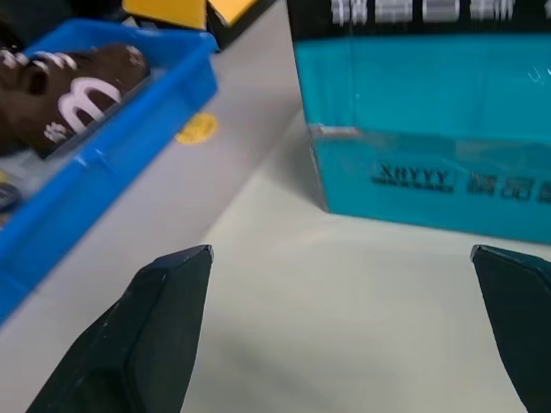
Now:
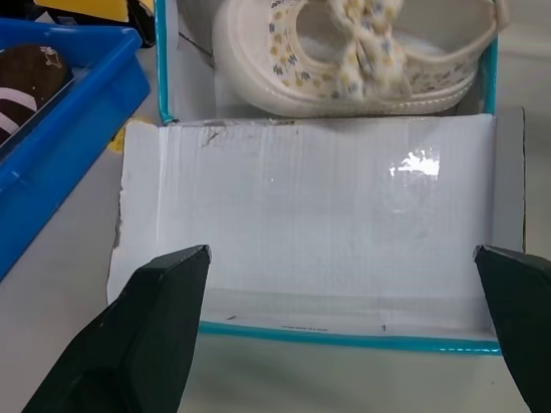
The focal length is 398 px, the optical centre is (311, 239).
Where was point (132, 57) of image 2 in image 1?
[206, 61]
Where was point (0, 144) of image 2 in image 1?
[85, 127]
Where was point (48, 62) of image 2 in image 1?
[133, 60]
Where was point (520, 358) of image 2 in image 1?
on the gripper
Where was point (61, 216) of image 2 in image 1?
[128, 196]
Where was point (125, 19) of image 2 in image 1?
[202, 26]
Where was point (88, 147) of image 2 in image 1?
[158, 137]
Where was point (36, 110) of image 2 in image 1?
[118, 101]
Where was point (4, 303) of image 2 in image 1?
[72, 267]
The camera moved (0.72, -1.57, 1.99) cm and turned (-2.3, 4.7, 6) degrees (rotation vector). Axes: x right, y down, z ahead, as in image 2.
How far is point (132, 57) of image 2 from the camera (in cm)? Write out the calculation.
Same point in image 1: (206, 61)
Lens distortion: small
With the camera's turn undone = (206, 61) rotated by (2.3, -4.7, -6) degrees = (148, 51)
Parallax in x = 148 - 132 = 16 px
Pixels from centre = 148 - 311 = -163 px
Depth = (focal length × move right - pixels from centre × move ahead) / parallax = (398 × 0.72 - (-163) × 1.99) / 16 = (286.56 - (-324.37)) / 16 = 610.93 / 16 = 38.2 cm
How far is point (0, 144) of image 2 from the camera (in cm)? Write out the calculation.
Same point in image 1: (85, 127)
Lens distortion: too large to triangulate
Estimated depth ≈ 32.4 cm
